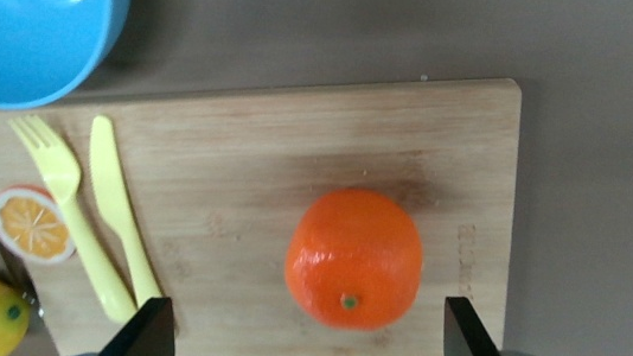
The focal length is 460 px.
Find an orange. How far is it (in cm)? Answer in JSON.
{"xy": [355, 252], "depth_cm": 22.0}
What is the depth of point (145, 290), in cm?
30.6
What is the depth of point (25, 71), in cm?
23.3
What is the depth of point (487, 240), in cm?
27.3
